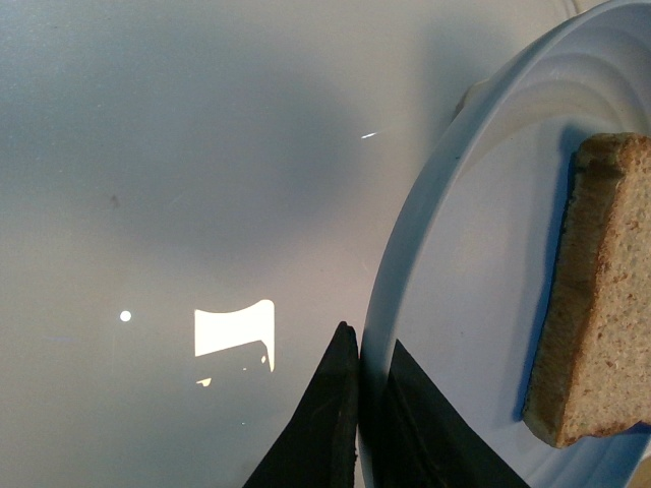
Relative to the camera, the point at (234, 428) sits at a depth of 13.7 inches.
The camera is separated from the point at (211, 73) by 13.0 inches.
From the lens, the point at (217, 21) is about 13.0 inches away.
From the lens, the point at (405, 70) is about 16.6 inches away.
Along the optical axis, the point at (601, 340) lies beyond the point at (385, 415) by 2.7 inches.
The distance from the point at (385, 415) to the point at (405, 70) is 16.3 inches.
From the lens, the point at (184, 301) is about 12.8 inches away.
